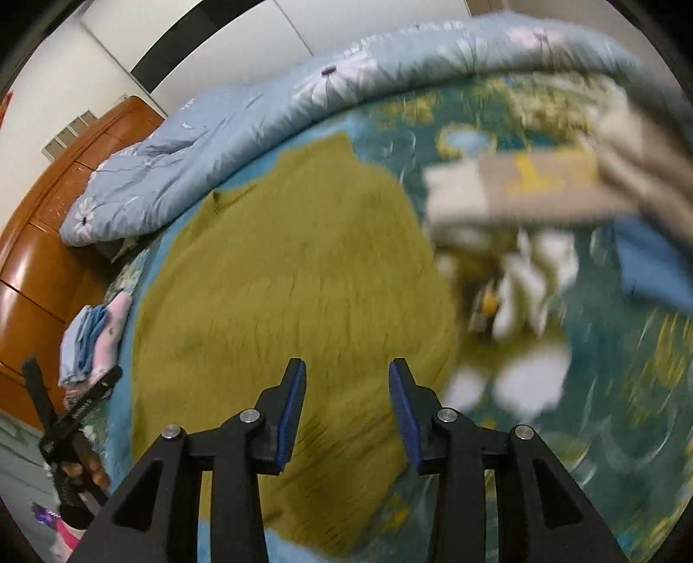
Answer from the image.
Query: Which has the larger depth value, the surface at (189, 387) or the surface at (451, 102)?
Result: the surface at (451, 102)
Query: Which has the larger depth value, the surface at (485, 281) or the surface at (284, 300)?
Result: the surface at (284, 300)
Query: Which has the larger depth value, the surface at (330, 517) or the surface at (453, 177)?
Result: the surface at (453, 177)
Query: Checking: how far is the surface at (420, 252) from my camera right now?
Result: 18.4cm
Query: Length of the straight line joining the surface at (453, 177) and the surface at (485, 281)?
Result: 10.2cm
